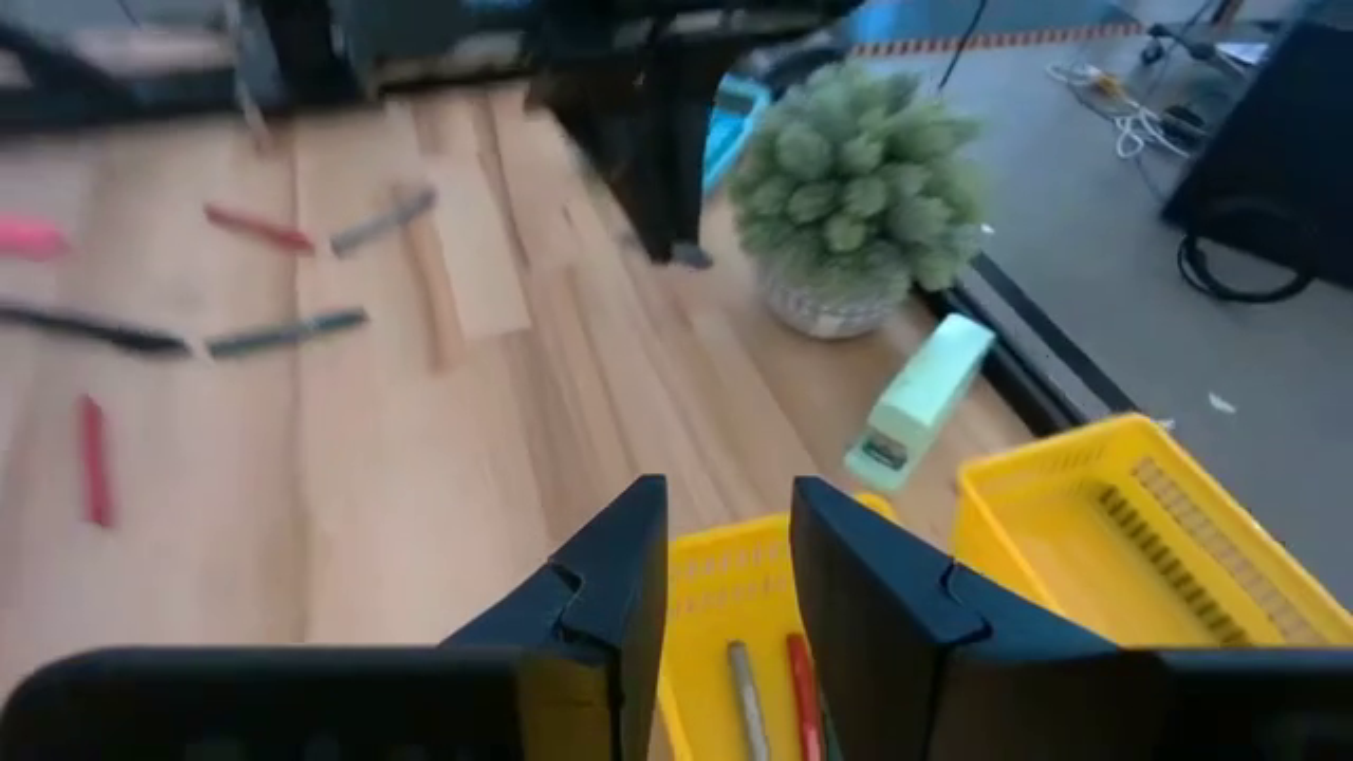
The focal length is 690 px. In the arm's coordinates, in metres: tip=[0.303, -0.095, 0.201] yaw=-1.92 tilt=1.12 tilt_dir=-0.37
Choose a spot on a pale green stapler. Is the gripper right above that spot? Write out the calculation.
Pale green stapler: pixel (918, 402)
Going straight down, the gripper lands: below the image
Gap right in the image: about 0.114 m
Gap up in the image: about 0.162 m
Image right, in the arm's axes = (cos(yaw), sin(yaw)) = (cos(-1.92), sin(-1.92)) = (-0.342, -0.940)
Image up, in the arm's axes = (-sin(yaw), cos(yaw)) = (0.940, -0.342)
Move = gap right * image right + gap up * image up = 0.114 * (-0.342, -0.940) + 0.162 * (0.940, -0.342) = (0.113, -0.163) m
New position = tip + move = (0.303, -0.095) + (0.113, -0.163) = (0.416, -0.258) m
Length of the move = sqrt(0.113^2 + (-0.163)^2) = 0.198 m
Lined up (within 0.02 m)? 0.198 >= 0.02, so no
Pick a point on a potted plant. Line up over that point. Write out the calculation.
Potted plant: pixel (867, 191)
Going straight down, the gripper lands: below the image
Gap right in the image: about 0.087 m
Gap up in the image: about 0.237 m
Image right, in the arm's axes = (cos(yaw), sin(yaw)) = (cos(-1.92), sin(-1.92)) = (-0.342, -0.940)
Image up, in the arm's axes = (-sin(yaw), cos(yaw)) = (0.940, -0.342)
Move = gap right * image right + gap up * image up = 0.087 * (-0.342, -0.940) + 0.237 * (0.940, -0.342) = (0.193, -0.163) m
New position = tip + move = (0.303, -0.095) + (0.193, -0.163) = (0.496, -0.258) m
Length of the move = sqrt(0.193^2 + (-0.163)^2) = 0.253 m
Lined up to begin with (within 0.02 m)? 0.253 >= 0.02, so no
